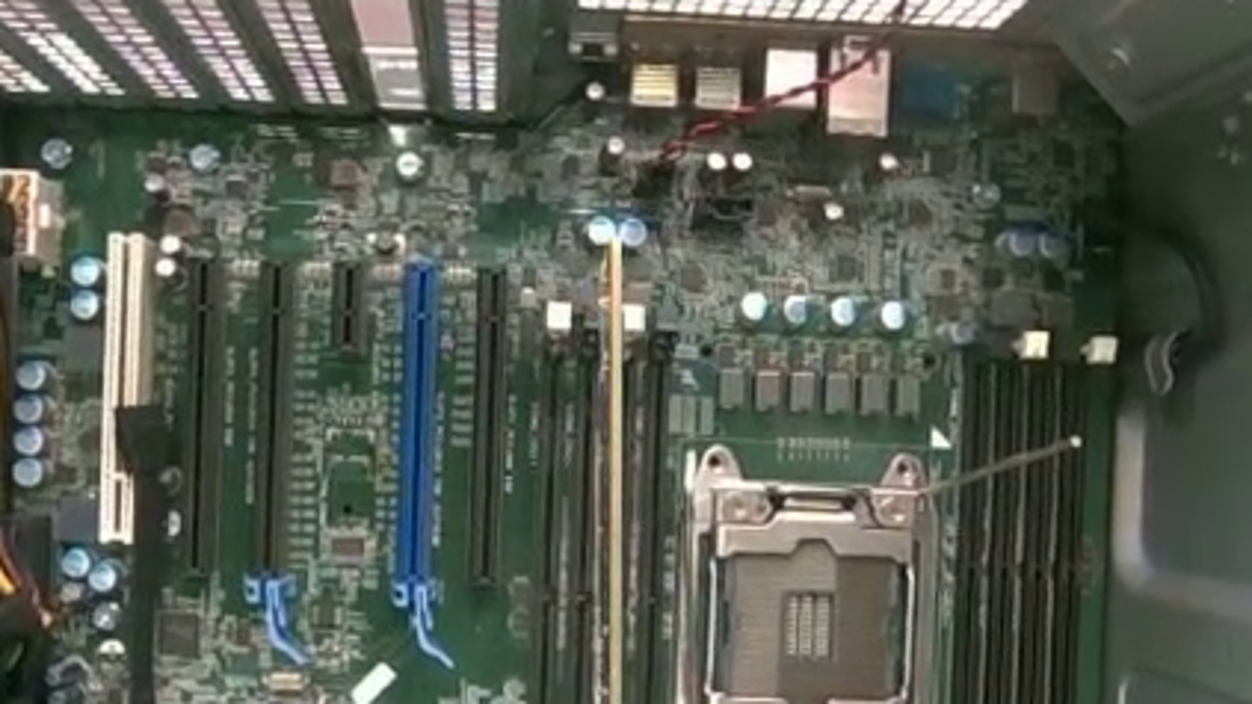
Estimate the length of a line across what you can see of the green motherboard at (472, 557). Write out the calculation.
Actual size: about 30.4 cm
Edges: (59, 577), (1102, 529)
Apparent size = sqrt((1102 - 59)^2 + (577 - 529)^2) = 1044 px
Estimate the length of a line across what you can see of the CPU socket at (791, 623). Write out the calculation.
Actual size: about 7.6 cm
Edges: (681, 621), (935, 627)
Apparent size = sqrt((935 - 681)^2 + (627 - 621)^2) = 254 px
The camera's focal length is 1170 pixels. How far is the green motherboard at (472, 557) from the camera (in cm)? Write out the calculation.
Distance from the camera = focal length * actual size / apparent size = 1170 * 30.4 / 1044 = 34.1 cm
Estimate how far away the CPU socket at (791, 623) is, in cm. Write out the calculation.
Distance from the camera = focal length * actual size / apparent size = 1170 * 7.6 / 254 = 35.0 cm
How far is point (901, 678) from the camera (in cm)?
34.2
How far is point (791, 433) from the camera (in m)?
0.343
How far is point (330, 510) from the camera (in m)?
0.337
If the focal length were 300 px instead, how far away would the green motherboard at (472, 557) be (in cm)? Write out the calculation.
Distance from the camera = focal length * actual size / apparent size = 300 * 30.4 / 1044 = 8.7 cm
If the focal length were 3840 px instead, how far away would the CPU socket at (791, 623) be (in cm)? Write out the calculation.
Distance from the camera = focal length * actual size / apparent size = 3840 * 7.6 / 254 = 114.9 cm
